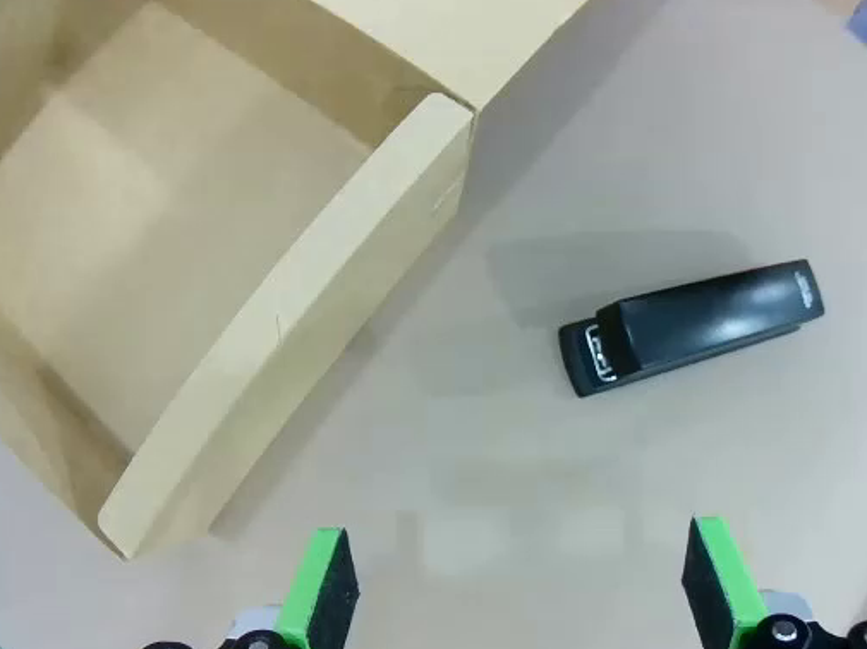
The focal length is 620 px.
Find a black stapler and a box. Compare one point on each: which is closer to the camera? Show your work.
Black stapler: at (644, 335), depth ≈ 22.2 cm
Box: at (218, 122), depth ≈ 26.5 cm
Depths: 22.2 < 26.5
Closer to the camera: black stapler
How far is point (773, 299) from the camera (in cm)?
24.4
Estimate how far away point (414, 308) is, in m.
0.26
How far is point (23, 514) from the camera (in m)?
0.22
